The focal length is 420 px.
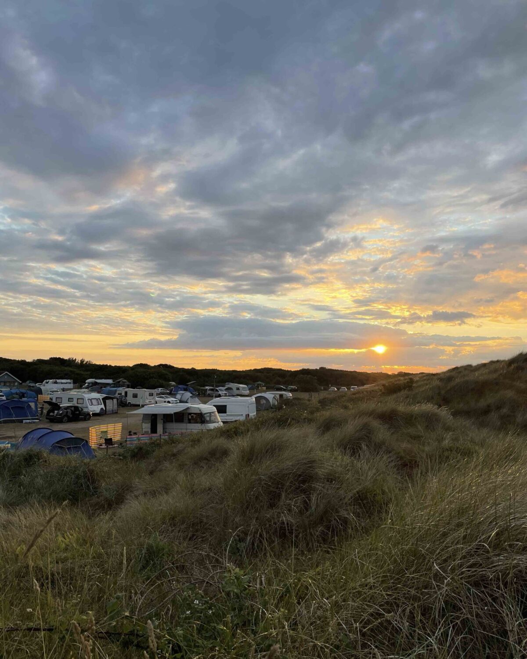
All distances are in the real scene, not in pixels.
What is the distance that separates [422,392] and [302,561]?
17.1 metres

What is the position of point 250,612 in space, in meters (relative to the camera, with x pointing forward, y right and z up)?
(2.79, -0.09, -1.86)

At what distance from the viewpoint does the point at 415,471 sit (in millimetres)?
6180

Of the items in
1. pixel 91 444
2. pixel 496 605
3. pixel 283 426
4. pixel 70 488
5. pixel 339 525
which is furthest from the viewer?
pixel 91 444

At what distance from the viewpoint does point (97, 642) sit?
2.45 metres

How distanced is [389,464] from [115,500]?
216 inches

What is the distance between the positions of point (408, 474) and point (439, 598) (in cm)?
432

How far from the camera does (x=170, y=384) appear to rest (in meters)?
78.8

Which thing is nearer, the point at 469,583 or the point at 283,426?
the point at 469,583

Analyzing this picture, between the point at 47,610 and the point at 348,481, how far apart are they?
3665 millimetres

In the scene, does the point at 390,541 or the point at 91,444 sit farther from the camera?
the point at 91,444

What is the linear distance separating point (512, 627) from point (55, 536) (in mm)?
4273

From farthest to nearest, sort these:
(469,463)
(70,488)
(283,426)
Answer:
(283,426), (70,488), (469,463)

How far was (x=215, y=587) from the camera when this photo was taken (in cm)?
333

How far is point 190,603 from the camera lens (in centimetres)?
290

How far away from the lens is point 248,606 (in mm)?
2793

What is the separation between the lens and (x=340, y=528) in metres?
4.67

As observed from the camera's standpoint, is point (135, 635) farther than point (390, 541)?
No

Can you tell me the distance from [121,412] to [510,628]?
47856 mm

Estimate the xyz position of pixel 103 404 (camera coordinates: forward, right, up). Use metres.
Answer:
(42.81, -16.10, -7.55)

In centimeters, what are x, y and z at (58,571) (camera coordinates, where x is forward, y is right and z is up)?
(376, -181, -214)

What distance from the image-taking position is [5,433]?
2870 cm

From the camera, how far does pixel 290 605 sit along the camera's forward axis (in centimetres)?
285
